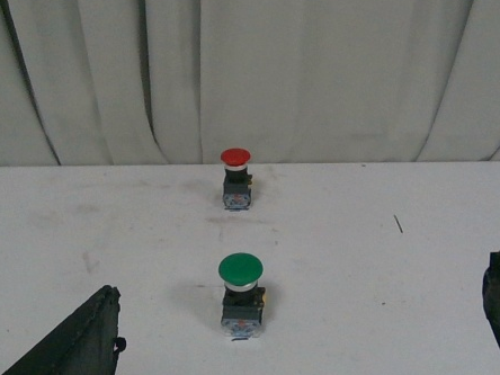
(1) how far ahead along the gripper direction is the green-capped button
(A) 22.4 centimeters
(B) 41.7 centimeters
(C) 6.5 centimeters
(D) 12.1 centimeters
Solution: A
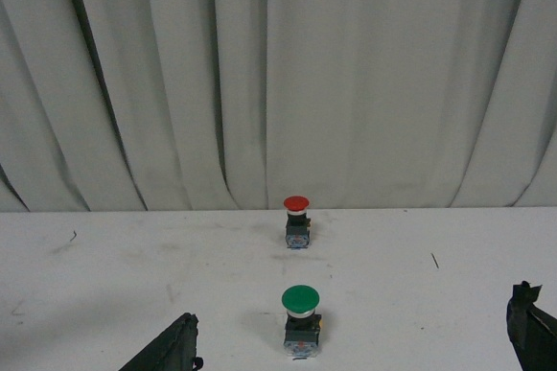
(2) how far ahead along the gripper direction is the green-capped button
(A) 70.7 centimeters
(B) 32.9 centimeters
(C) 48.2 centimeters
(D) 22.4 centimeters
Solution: D
